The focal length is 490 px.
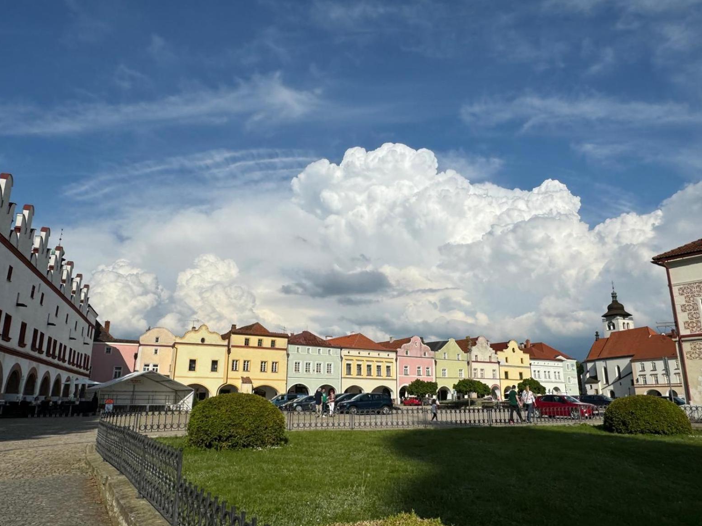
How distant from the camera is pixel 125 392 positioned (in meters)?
40.3

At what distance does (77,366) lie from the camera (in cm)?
5278

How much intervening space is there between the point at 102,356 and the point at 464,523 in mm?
66329

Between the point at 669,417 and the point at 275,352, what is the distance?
49.5 meters

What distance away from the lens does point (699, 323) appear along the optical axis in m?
25.8

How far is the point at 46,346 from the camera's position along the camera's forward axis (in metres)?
39.9

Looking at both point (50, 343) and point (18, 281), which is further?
point (50, 343)

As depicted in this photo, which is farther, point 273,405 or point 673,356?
point 673,356

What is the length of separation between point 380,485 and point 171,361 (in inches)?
2187

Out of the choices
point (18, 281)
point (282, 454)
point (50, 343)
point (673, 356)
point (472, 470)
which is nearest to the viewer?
point (472, 470)

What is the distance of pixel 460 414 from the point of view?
95.8 feet

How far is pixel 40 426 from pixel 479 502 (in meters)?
24.2

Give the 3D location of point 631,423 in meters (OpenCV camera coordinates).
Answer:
(10.55, 6.04, 18.34)

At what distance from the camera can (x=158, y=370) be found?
59.1m

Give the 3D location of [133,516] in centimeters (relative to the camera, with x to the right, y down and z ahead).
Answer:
(-275, 321, 622)

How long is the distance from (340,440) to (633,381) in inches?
2932

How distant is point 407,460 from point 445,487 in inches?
114

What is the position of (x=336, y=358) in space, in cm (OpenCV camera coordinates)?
(-201, 1288, 6596)

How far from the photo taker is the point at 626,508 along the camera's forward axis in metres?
7.98

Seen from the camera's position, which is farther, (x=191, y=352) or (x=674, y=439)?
(x=191, y=352)

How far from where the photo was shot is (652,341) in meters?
75.2

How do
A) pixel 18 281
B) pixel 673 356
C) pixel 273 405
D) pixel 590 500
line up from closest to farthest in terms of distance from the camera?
1. pixel 590 500
2. pixel 273 405
3. pixel 18 281
4. pixel 673 356

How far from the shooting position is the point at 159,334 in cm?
6032
